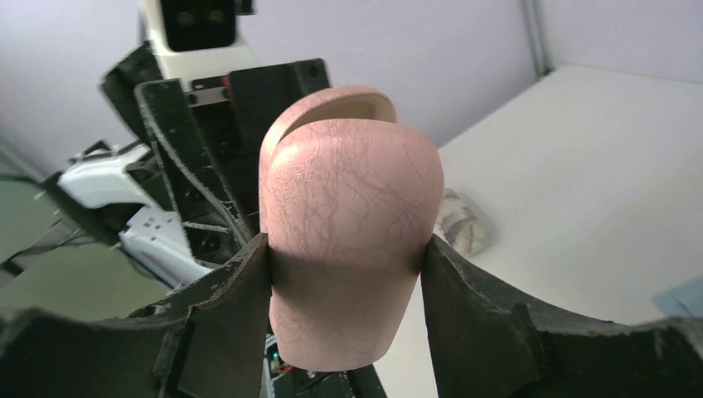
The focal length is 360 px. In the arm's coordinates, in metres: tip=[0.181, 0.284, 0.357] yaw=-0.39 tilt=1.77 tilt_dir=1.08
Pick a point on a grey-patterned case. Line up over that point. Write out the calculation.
Grey-patterned case: at (464, 222)
Spot straight below the gripper: (350, 240)
Gap right in the image ~ 0.027 m
Gap up in the image ~ 0.311 m
Image right, in the arm's axes = (cos(yaw), sin(yaw)) = (cos(-0.39), sin(-0.39)) = (0.925, -0.380)
Image up, in the arm's axes = (-sin(yaw), cos(yaw)) = (0.380, 0.925)
Move = gap right * image right + gap up * image up = 0.027 * (0.925, -0.380) + 0.311 * (0.380, 0.925) = (0.143, 0.277) m
New position = tip + move = (0.181, 0.284) + (0.143, 0.277) = (0.324, 0.561) m
Length of the move = sqrt(0.143**2 + 0.277**2) = 0.312 m
Lined up before the move (within 0.02 m)? 0.312 >= 0.02, so no
